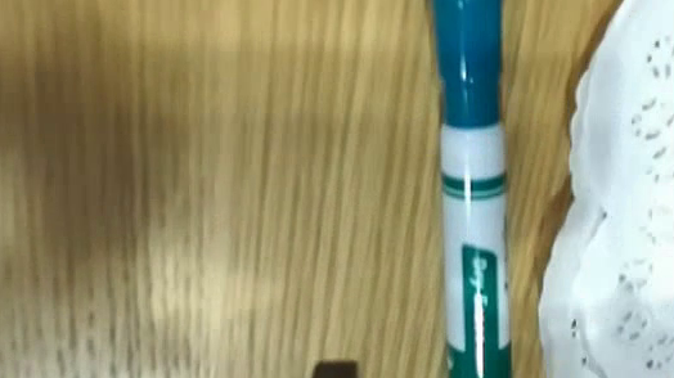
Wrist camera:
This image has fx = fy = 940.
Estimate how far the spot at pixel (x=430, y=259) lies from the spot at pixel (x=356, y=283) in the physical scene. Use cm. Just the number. 2.1
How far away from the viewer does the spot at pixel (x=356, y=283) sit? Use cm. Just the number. 25.5
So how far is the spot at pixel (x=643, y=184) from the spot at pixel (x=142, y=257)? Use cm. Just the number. 13.6
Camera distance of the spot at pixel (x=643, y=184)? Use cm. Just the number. 25.8
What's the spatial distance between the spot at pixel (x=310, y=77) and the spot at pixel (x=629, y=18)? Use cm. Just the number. 8.2
